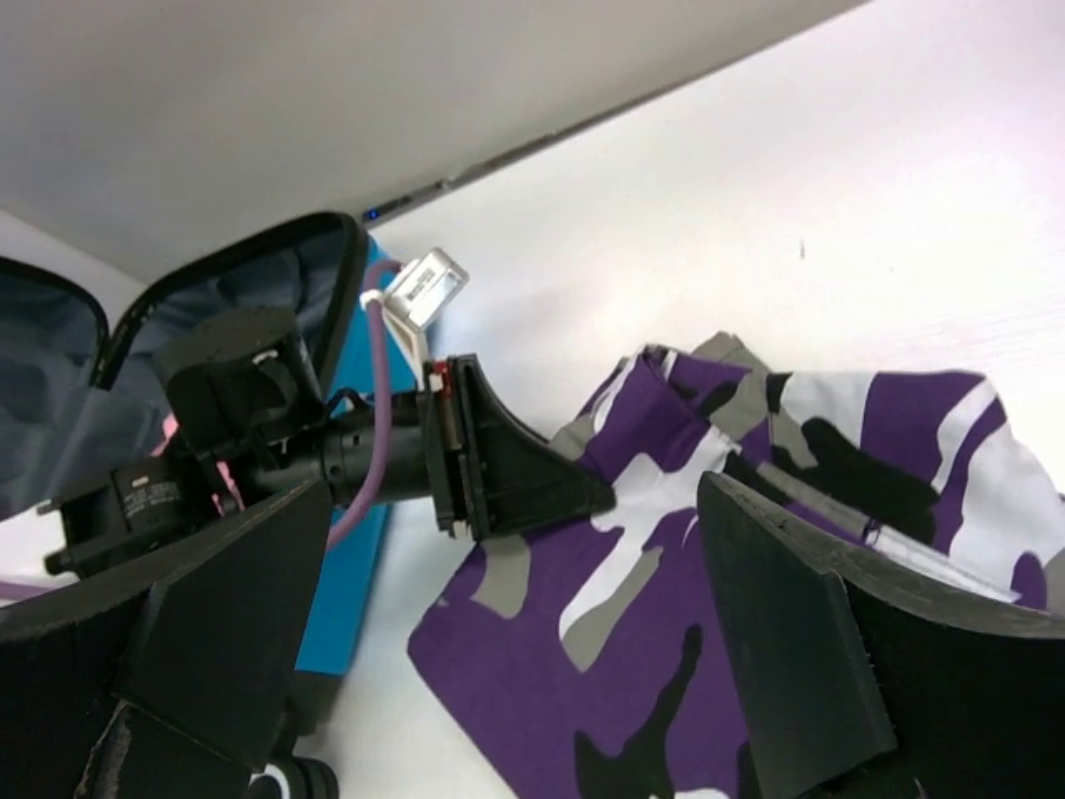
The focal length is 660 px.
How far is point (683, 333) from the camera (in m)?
0.455
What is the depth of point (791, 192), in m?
0.457
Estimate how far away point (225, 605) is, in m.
0.100
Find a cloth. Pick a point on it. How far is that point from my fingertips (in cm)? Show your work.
Where the fingertips would meet: at (512, 489), depth ≈ 14.9 cm
Cloth: at (571, 648), depth ≈ 37.4 cm
Forward = object depth - fingertip depth = 37.4 - 14.9 = 22.5 cm
Right of the fingertips ≈ 2.6 cm
Down from the fingertips ≈ 12.0 cm
Total distance = sqrt(forward^2 + right^2 + down^2) = sqrt(22.5^2 + 2.6^2 + 12.0^2) = 25.6 cm
